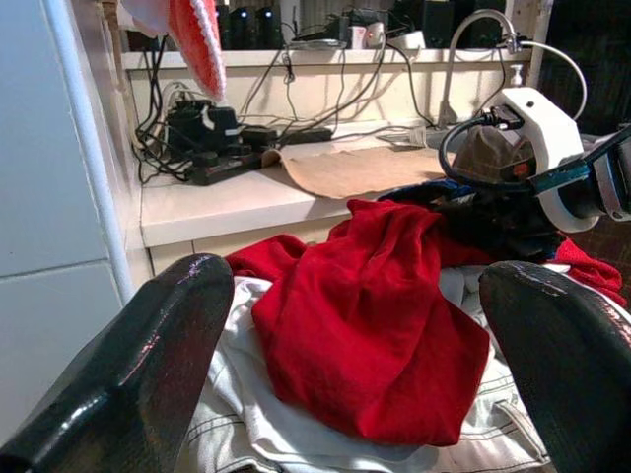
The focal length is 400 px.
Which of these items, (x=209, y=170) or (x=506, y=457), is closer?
(x=506, y=457)

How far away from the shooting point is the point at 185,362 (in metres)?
0.073

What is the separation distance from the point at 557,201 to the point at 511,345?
0.213 meters

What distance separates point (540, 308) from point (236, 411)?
193 millimetres

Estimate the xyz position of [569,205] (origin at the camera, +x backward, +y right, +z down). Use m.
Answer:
(-0.263, 0.165, -0.020)

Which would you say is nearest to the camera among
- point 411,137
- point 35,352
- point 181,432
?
point 181,432

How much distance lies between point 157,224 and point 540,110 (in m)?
0.461

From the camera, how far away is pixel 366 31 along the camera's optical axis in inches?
37.96

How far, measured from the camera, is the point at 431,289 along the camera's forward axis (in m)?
0.243

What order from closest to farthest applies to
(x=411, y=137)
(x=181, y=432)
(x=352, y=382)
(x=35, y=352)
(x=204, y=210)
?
1. (x=181, y=432)
2. (x=352, y=382)
3. (x=35, y=352)
4. (x=204, y=210)
5. (x=411, y=137)

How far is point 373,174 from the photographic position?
733 millimetres

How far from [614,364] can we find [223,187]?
2.127 ft

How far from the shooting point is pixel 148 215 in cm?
55.8

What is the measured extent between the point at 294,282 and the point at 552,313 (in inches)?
7.62

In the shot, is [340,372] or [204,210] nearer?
[340,372]

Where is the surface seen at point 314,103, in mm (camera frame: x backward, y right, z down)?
(-971, -15, -322)

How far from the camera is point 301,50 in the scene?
92.4 cm

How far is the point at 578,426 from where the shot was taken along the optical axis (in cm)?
6.8

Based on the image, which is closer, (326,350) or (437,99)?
(326,350)

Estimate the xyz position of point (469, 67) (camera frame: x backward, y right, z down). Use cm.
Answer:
(-102.5, 38.6, -43.6)

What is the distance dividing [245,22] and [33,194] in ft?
2.559

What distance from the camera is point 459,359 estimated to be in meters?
0.226

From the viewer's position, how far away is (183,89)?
0.786 m
